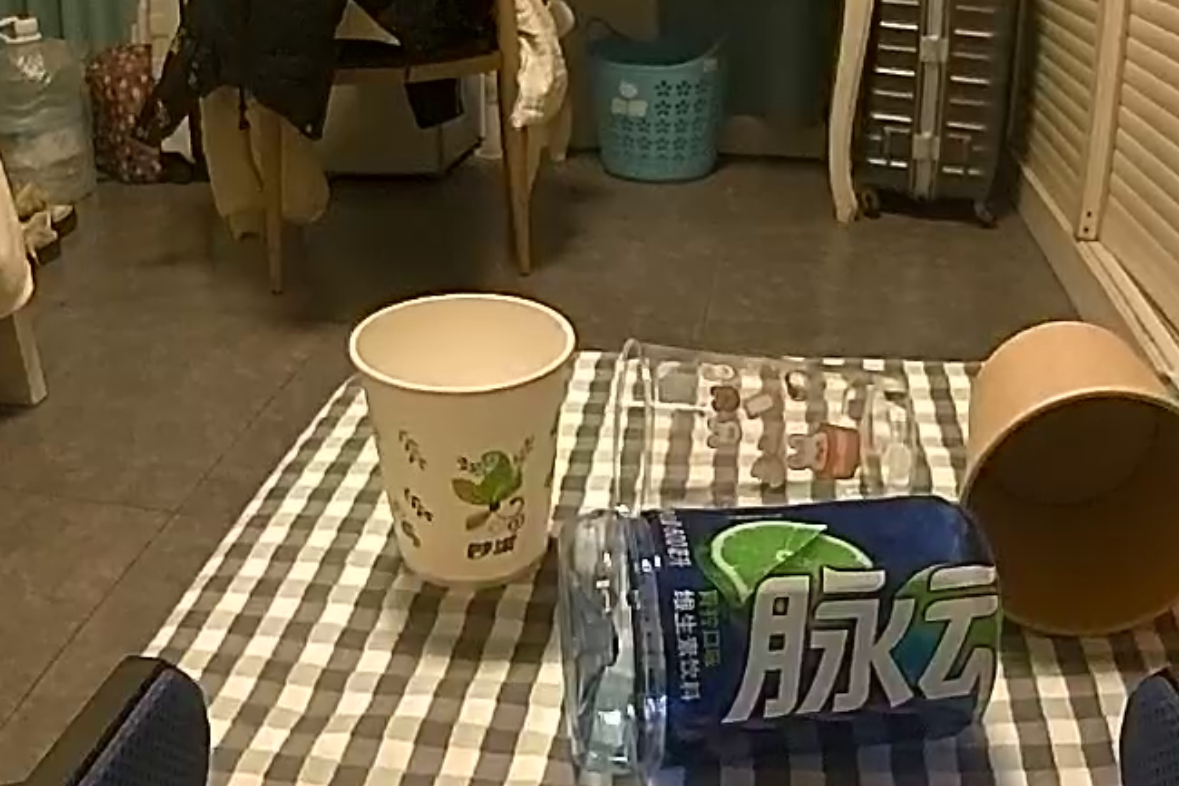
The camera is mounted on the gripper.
At its longest, the white paper cup @ <447, 491> measures roughly 9.7 centimetres.
The estimated depth of the brown paper cup @ <1091, 483> from the camera is 36.9 centimetres.
From the image, the width of the white paper cup @ <447, 491> is estimated at 5.8 centimetres.
